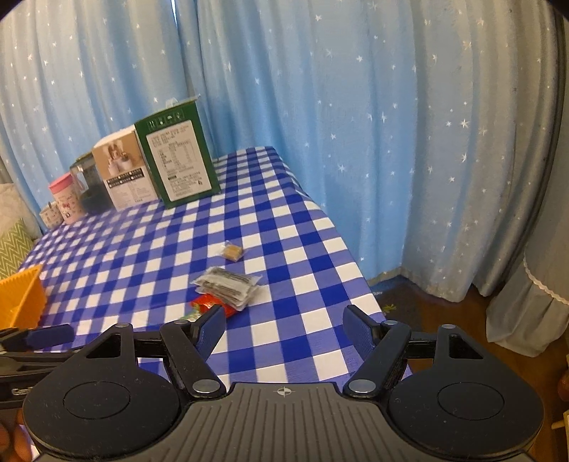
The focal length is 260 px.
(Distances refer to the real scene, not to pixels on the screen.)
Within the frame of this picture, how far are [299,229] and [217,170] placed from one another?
367 millimetres

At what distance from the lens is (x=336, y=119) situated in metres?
0.733

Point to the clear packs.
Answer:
[227, 284]

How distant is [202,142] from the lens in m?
0.478

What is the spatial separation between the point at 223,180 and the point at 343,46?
1.661 ft

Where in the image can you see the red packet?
(209, 305)

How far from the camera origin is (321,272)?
0.334 meters

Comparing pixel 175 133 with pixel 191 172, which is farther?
pixel 191 172

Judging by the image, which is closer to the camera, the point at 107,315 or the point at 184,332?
the point at 184,332

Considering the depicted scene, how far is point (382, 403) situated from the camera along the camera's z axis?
0.051 metres

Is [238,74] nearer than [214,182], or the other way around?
[214,182]

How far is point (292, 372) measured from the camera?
23.7cm

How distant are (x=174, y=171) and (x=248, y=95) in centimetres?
37.7

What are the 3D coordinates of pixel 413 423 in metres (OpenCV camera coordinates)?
(0.027, 0.037, 0.041)

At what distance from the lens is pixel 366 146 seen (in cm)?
77.7

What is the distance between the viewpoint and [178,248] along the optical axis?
1.387 ft

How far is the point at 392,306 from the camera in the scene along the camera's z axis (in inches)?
45.36

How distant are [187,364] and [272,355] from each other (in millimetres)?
206

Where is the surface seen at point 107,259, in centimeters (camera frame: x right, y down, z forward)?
(-33.9, 2.6, 43.2)
